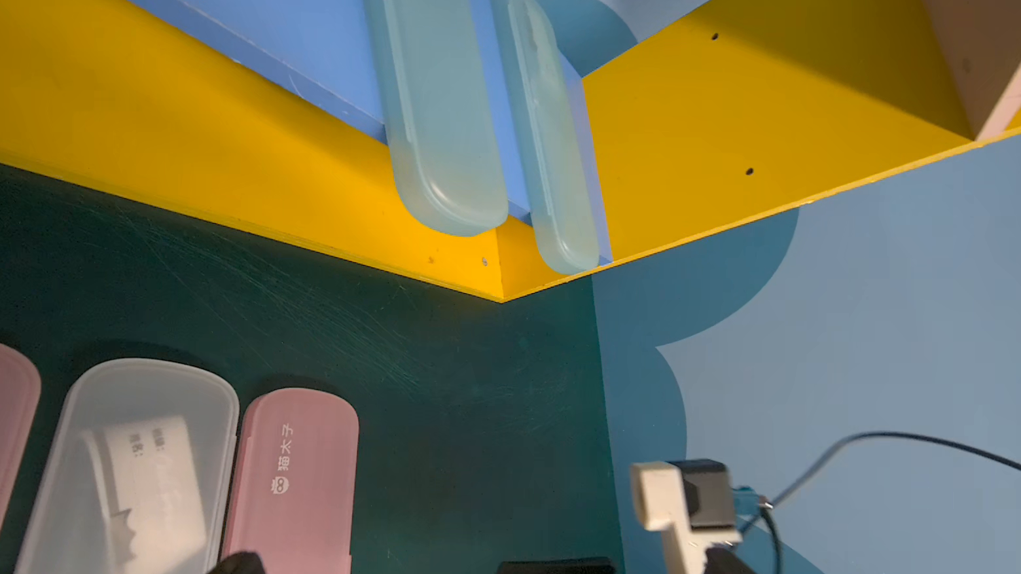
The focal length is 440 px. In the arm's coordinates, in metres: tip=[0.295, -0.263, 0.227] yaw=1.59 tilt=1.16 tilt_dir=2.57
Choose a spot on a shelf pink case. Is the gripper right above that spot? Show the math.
Shelf pink case: at (298, 435)
Spot straight below the gripper: (146, 530)
Gap right in the image ≈ 0.070 m
Gap up in the image ≈ 0.048 m
Image right, in the arm's axes = (cos(yaw), sin(yaw)) = (cos(1.59), sin(1.59)) = (-0.019, 1.000)
Image up, in the arm's axes = (-sin(yaw), cos(yaw)) = (-1.000, -0.019)
Move = gap right × image right + gap up × image up = 0.070 × (-0.019, 1.000) + 0.048 × (-1.000, -0.019) = (-0.049, 0.069) m
New position = tip + move = (0.295, -0.263) + (-0.049, 0.069) = (0.246, -0.194) m
Length of the move = √((-0.049)² + 0.069²) = 0.085 m
Lined up (within 0.02 m)? 0.085 ≥ 0.02, so no
